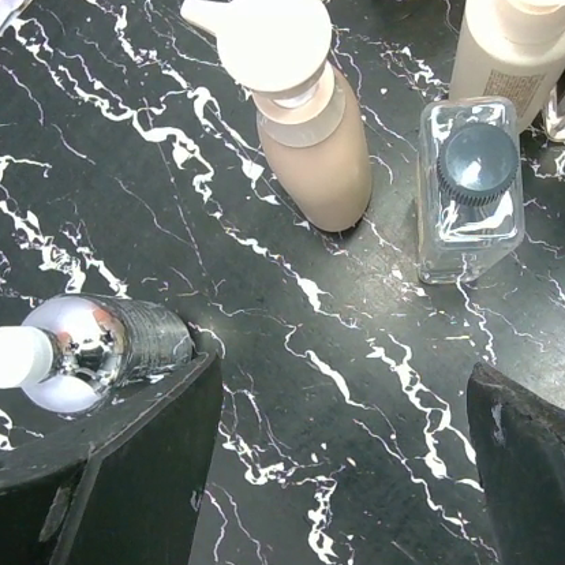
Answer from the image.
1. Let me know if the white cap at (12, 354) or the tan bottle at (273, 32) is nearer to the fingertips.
tan bottle
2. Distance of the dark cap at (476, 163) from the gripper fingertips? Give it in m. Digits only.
0.129
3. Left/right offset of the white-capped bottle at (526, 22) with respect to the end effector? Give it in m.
0.092 to the right
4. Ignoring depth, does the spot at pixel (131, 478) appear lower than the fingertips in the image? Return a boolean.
True
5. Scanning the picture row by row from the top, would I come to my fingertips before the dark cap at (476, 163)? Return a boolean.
False
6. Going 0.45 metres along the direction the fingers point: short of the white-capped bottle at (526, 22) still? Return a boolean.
False
